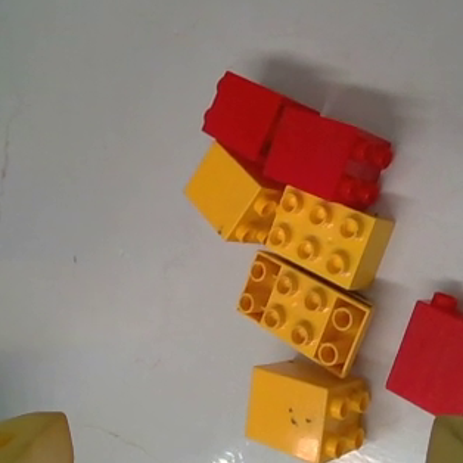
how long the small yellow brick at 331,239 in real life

5.1 cm

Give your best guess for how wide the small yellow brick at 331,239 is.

3.1 cm

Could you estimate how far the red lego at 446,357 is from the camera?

21.5 cm

